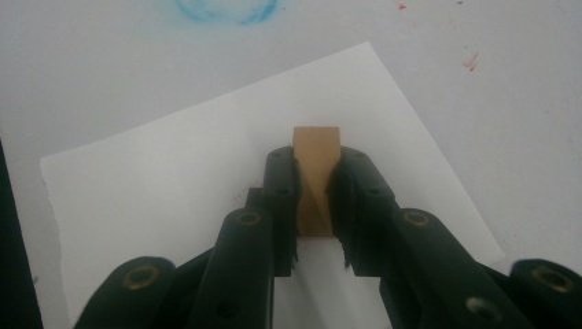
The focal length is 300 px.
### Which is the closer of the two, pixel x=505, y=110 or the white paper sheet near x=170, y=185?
the white paper sheet near x=170, y=185

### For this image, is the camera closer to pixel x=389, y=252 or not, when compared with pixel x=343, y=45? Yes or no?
yes

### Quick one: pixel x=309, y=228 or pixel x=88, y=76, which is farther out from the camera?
pixel x=88, y=76

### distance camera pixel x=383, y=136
0.124 meters

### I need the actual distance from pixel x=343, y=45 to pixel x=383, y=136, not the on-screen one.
0.047 meters

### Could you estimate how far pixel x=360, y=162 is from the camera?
0.090 meters

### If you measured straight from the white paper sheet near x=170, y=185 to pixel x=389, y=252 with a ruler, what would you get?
0.080 meters

